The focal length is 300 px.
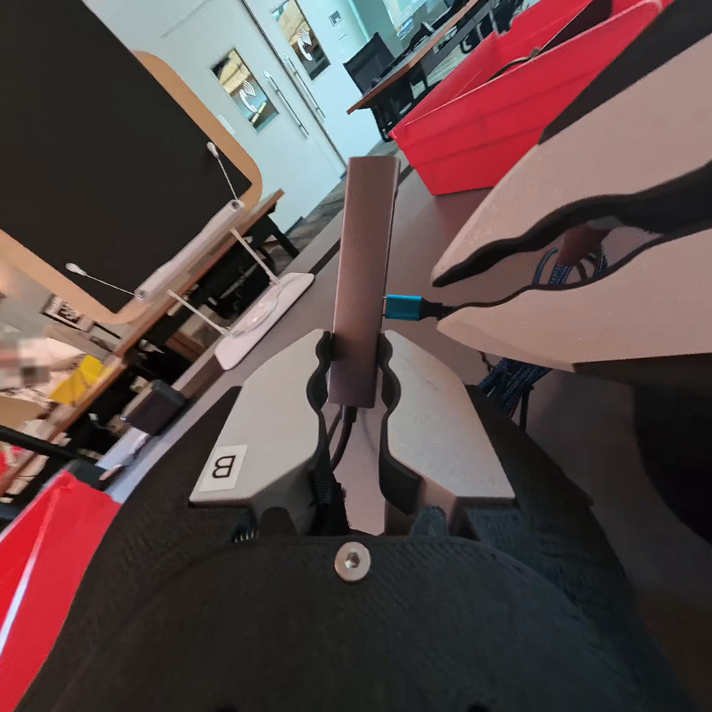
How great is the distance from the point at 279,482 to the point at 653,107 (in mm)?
121

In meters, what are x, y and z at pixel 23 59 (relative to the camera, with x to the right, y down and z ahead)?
(-0.417, -0.372, 0.374)

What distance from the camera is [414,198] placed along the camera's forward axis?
48.3 cm

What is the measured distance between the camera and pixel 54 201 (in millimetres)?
398

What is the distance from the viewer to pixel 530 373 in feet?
0.50

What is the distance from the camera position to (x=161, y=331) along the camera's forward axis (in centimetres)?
158.9

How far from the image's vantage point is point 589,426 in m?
0.15

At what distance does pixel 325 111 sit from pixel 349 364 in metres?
5.65

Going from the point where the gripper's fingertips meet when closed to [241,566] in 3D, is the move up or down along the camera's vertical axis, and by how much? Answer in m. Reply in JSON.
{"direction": "down", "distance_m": 0.039}

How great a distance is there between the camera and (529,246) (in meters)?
0.10

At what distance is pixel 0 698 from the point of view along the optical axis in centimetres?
13.2

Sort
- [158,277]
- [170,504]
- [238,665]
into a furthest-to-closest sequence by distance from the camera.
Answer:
[158,277], [170,504], [238,665]

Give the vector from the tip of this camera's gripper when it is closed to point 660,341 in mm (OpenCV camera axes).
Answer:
(72, 1, -86)

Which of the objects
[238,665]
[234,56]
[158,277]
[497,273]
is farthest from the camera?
[234,56]

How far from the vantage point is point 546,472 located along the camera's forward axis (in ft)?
0.23

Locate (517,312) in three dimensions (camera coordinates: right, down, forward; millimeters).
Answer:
(51, -14, 94)

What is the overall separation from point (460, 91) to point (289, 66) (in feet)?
17.11

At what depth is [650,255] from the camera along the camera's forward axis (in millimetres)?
69

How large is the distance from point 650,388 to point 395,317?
0.12 meters

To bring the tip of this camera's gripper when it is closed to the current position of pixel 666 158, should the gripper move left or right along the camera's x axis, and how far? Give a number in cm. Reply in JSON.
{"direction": "right", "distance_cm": 7.1}

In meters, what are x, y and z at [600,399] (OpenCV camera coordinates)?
(0.125, 0.022, 0.153)

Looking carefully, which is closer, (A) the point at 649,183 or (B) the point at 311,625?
(B) the point at 311,625

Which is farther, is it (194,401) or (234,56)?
(234,56)

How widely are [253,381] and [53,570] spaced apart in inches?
9.19

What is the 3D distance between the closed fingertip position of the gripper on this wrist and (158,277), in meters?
0.42

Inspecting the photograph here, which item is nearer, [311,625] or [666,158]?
[311,625]

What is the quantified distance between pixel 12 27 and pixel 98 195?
7.93 inches
